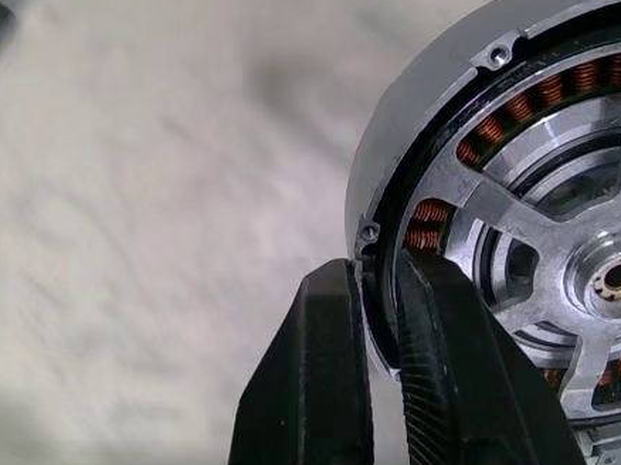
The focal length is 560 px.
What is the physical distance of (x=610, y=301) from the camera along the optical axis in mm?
99

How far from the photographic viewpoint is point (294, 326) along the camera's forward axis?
72 millimetres

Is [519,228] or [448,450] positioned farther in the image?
[519,228]

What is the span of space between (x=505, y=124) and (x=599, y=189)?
0.83 inches

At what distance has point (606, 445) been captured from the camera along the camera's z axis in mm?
115

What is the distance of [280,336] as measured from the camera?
0.236ft

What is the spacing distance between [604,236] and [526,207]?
0.015 metres

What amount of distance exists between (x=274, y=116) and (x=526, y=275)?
0.291ft

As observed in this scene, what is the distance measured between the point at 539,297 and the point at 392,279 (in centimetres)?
2.7

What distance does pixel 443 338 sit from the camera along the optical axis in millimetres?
69

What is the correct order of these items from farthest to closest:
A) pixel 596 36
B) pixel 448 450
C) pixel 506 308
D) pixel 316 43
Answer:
pixel 316 43
pixel 506 308
pixel 596 36
pixel 448 450

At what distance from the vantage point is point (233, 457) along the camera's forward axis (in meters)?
0.060

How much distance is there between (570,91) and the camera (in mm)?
88

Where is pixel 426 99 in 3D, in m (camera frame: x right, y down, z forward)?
(0.018, -0.021, 0.087)

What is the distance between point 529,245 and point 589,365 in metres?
0.030

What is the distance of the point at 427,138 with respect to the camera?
0.090m

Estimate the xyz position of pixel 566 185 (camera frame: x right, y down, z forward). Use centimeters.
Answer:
(4.3, -0.8, 9.4)

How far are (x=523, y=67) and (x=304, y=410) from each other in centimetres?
5.9

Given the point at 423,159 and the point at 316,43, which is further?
the point at 316,43

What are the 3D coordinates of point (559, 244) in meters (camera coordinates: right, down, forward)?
(0.042, 0.002, 0.094)

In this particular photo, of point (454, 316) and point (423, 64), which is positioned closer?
point (454, 316)

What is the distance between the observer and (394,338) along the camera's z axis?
0.106 m

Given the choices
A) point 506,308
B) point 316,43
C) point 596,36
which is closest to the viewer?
point 596,36
